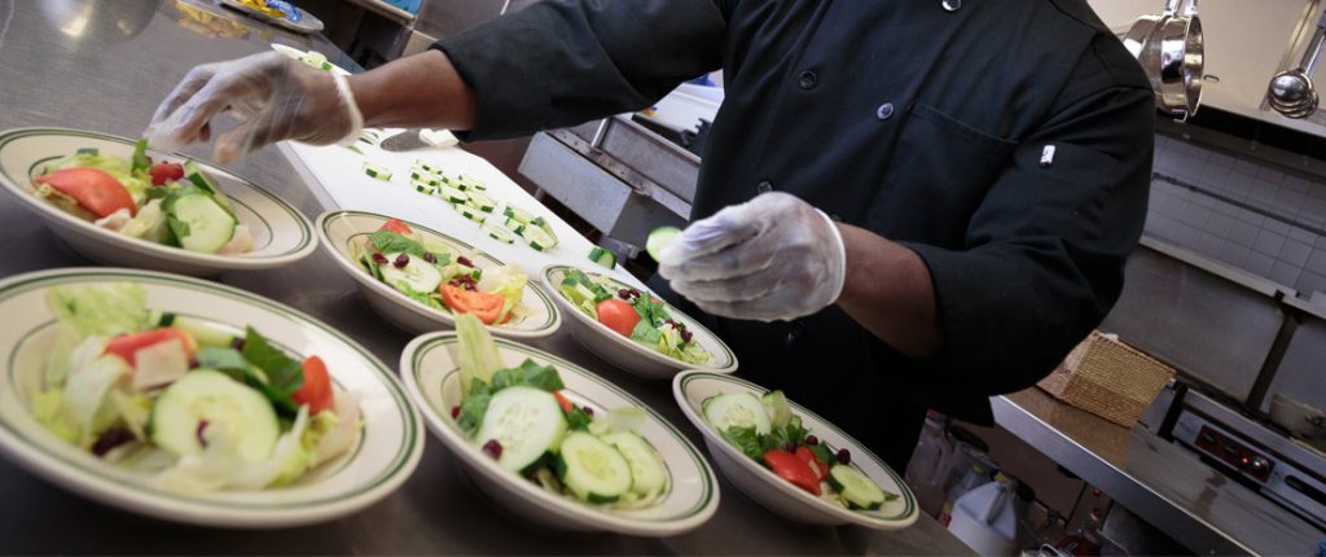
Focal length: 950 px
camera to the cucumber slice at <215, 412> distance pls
Approximately 17.5 in
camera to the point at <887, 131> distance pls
Approximately 40.4 in
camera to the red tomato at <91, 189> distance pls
Approximately 24.6 in
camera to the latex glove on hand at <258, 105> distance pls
Approximately 30.7 in
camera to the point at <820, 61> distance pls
Approximately 42.0 in
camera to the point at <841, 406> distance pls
Approximately 40.9 in
